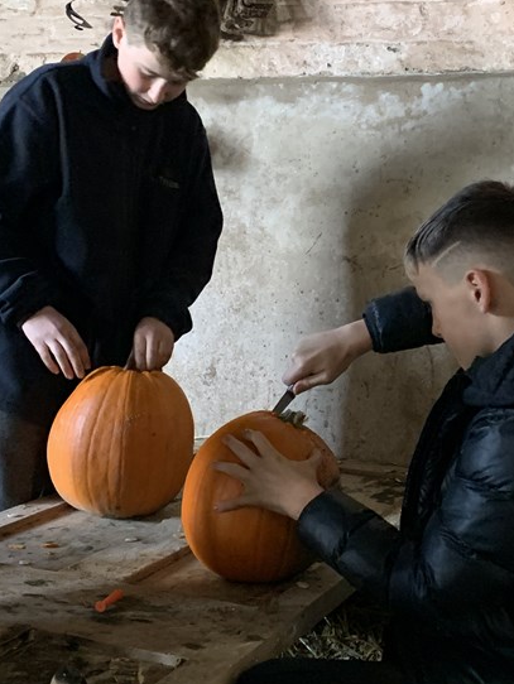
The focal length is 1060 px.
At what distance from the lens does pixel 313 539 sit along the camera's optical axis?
6.28 ft

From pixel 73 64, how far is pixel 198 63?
45 centimetres

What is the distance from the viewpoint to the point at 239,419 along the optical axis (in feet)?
7.21

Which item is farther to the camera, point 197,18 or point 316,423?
point 316,423

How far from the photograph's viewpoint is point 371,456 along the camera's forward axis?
11.0 feet

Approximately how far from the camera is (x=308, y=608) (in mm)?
2063

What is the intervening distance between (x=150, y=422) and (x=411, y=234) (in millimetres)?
1124

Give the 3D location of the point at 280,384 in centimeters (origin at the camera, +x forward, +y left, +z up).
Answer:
(346, -8, -14)

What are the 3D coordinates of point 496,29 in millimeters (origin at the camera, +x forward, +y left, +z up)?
(3028, -684, 891)

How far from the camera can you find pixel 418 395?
10.7 ft

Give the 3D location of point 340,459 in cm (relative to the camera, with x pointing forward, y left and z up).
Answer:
(338, -27, -38)

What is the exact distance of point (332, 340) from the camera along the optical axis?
8.05 feet

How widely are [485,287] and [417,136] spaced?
144cm

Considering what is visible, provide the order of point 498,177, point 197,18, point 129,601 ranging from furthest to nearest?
1. point 498,177
2. point 197,18
3. point 129,601

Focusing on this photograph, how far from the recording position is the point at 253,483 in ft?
6.72

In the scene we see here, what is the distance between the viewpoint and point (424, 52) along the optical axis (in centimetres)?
315

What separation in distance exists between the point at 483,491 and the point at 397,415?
162 centimetres

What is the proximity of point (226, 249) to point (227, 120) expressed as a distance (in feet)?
1.37

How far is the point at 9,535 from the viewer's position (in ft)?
8.23

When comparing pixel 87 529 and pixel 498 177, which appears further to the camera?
pixel 498 177

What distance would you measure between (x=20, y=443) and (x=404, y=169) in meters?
1.39

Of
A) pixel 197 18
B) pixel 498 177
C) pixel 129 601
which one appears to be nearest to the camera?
pixel 129 601

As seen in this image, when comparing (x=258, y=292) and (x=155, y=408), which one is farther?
(x=258, y=292)
